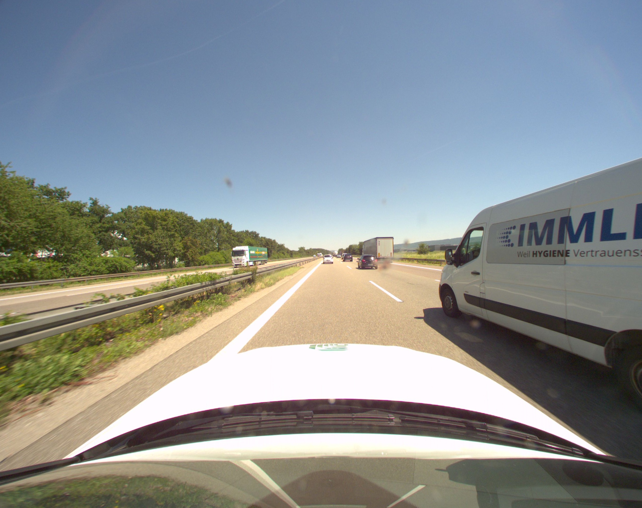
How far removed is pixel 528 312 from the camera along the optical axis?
11.0ft

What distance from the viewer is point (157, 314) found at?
19.8 ft

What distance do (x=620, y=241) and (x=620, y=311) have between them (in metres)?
0.67

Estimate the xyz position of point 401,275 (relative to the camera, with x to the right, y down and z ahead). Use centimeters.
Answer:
(537, 158, 1706)

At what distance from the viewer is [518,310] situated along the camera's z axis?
3.55 meters

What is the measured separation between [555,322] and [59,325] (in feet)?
23.0

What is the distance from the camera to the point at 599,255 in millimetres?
2538

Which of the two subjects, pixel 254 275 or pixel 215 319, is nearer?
pixel 215 319

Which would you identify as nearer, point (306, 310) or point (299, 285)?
point (306, 310)

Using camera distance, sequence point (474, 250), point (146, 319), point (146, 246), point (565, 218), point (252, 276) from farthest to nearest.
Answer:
point (146, 246) > point (252, 276) > point (146, 319) > point (474, 250) > point (565, 218)

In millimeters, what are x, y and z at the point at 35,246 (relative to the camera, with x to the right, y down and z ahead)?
(-26932, -580, 22303)

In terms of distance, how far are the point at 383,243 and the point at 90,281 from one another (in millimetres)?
34396

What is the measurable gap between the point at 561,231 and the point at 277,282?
12292 mm

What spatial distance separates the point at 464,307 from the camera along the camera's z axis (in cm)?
506

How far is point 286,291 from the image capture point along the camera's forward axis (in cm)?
1022

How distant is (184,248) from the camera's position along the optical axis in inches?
1755

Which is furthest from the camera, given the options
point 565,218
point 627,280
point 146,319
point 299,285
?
point 299,285

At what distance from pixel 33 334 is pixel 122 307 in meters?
1.47

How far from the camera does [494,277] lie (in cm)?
412

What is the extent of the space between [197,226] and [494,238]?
2812 inches

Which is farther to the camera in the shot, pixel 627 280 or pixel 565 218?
pixel 565 218

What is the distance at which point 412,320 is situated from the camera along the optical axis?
17.9 ft

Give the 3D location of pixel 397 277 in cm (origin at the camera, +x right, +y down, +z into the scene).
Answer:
(453, 157, 1508)
